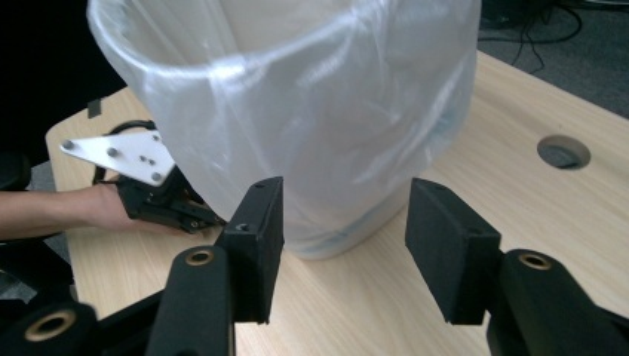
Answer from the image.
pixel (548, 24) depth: 147.7 centimetres
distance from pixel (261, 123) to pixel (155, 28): 14.4 centimetres
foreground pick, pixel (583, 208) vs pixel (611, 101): pixel (583, 208)
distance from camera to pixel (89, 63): 104.7 centimetres
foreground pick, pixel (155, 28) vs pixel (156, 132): pixel (155, 28)
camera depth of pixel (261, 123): 13.8 centimetres
